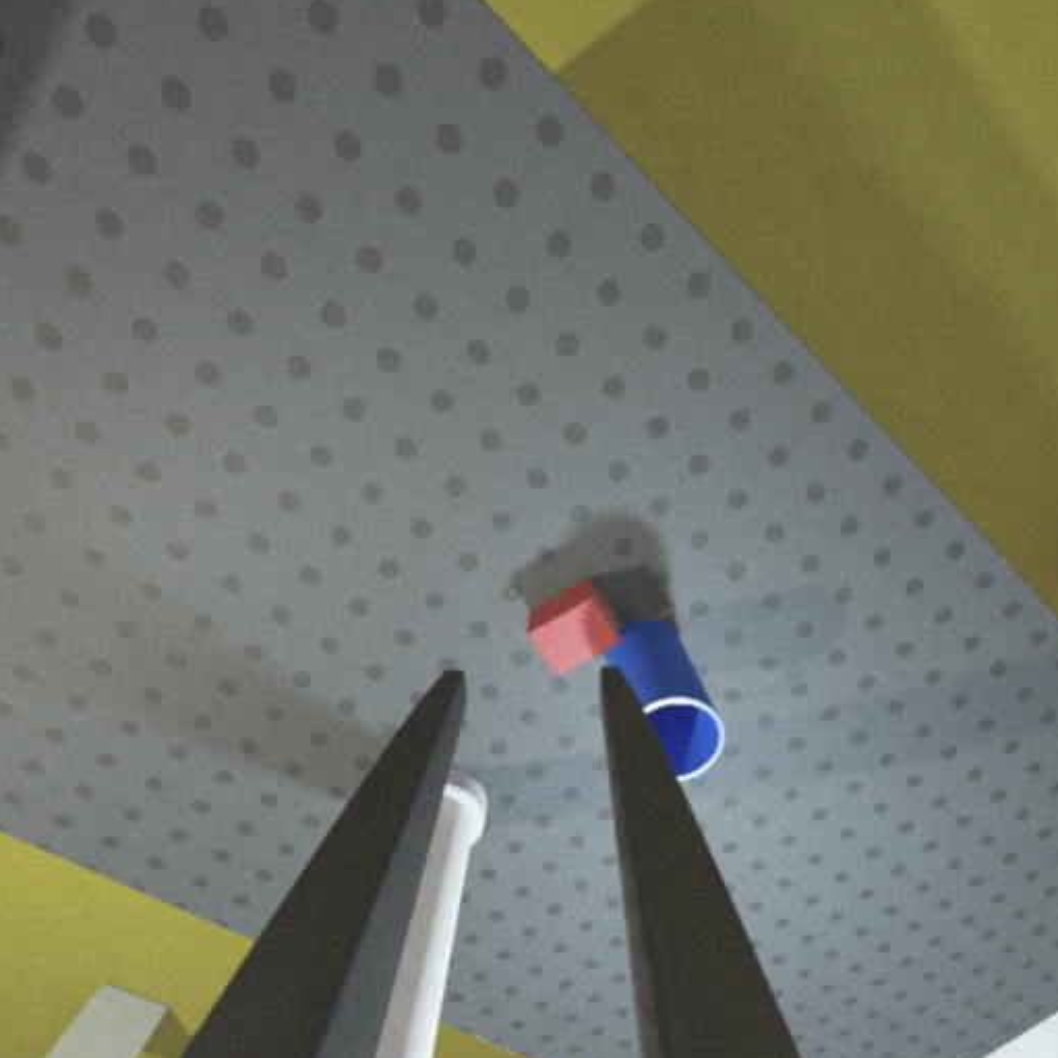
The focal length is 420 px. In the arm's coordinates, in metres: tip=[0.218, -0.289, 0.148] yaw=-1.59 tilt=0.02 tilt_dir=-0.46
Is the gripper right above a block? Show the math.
Block: at (572, 626)
Where the gripper would land: (546, 511)
Error right in the picture ≈ 0.019 m
Error up in the picture ≈ -0.082 m
Picture right, in the arm's axes = (cos(yaw), sin(yaw)) = (cos(-1.59), sin(-1.59)) = (-0.019, -1.000)
Picture up, in the arm's axes = (-sin(yaw), cos(yaw)) = (1.000, -0.019)
Move = error right × picture right + error up × picture up = 0.019 × (-0.019, -1.000) + (-0.082) × (1.000, -0.019) = (-0.082, -0.017) m
Target = tip + move = (0.218, -0.289) + (-0.082, -0.017) = (0.136, -0.306) m
Length of the move = √((-0.082)² + (-0.017)²) = 0.084 m
Lined up (within 0.02 m)? 0.084 ≥ 0.02, so no
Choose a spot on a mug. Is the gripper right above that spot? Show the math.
Mug: at (669, 682)
Where the gripper would land: (546, 511)
Error right in the picture ≈ 0.083 m
Error up in the picture ≈ -0.099 m
Picture right, in the arm's axes = (cos(yaw), sin(yaw)) = (cos(-1.59), sin(-1.59)) = (-0.019, -1.000)
Picture up, in the arm's axes = (-sin(yaw), cos(yaw)) = (1.000, -0.019)
Move = error right × picture right + error up × picture up = 0.083 × (-0.019, -1.000) + (-0.099) × (1.000, -0.019) = (-0.101, -0.081) m
Target = tip + move = (0.218, -0.289) + (-0.101, -0.081) = (0.117, -0.370) m
Length of the move = √((-0.101)² + (-0.081)²) = 0.129 m
Lined up (within 0.02 m)? 0.129 ≥ 0.02, so no
